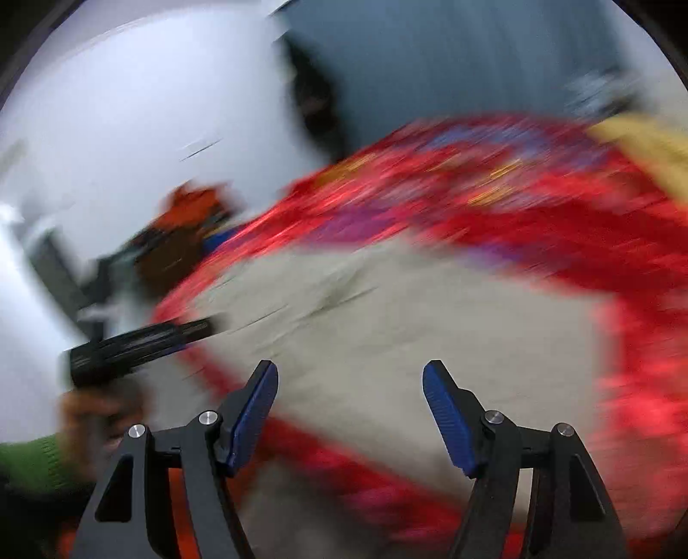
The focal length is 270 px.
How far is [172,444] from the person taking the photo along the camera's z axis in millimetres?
62

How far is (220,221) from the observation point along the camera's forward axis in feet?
4.995

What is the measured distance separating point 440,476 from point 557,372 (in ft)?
0.393

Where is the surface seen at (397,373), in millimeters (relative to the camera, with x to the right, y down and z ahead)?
(41, 65, 206)

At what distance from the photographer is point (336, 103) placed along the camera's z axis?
215.8 cm

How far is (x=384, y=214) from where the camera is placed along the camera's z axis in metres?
0.450

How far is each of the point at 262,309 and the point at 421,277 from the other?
0.674 ft

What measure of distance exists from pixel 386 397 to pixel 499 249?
0.742 feet

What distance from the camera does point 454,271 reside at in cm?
27.8

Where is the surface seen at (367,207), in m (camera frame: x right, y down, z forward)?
(0.038, -0.171, 0.499)

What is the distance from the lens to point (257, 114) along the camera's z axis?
1.795m

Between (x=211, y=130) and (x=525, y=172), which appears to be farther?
(x=211, y=130)

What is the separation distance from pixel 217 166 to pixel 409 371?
209.7 cm

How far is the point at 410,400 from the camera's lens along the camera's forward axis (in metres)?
0.183

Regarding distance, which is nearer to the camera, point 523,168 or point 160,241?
point 523,168

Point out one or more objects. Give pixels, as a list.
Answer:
- green sleeve [30,465]

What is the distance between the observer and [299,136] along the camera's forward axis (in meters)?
2.143

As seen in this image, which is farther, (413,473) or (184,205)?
(184,205)
